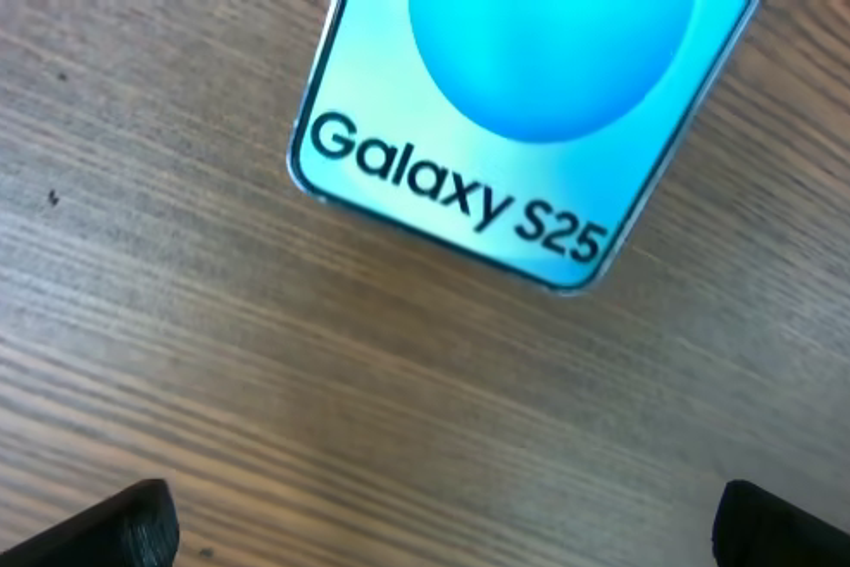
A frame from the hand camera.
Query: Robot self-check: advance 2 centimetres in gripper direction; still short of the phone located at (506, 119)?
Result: Yes.
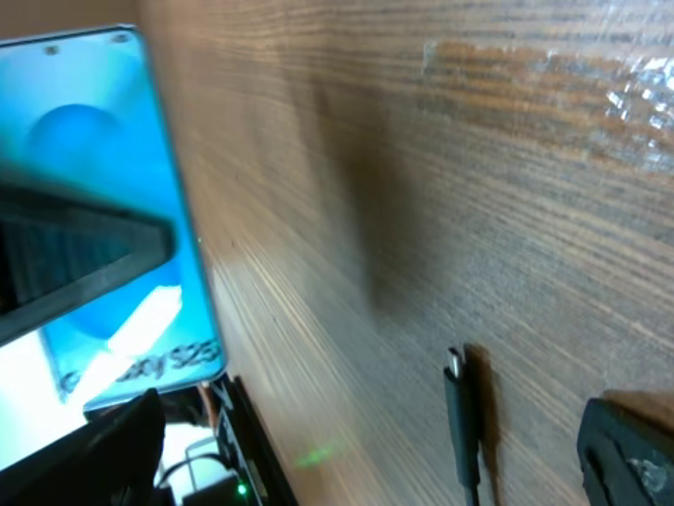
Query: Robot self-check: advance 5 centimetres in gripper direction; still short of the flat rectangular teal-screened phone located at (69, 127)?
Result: Yes.
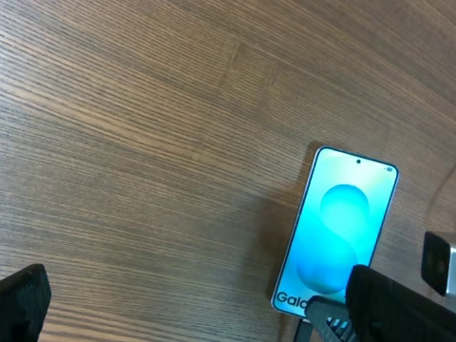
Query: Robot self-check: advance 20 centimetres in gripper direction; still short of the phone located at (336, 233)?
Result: No.
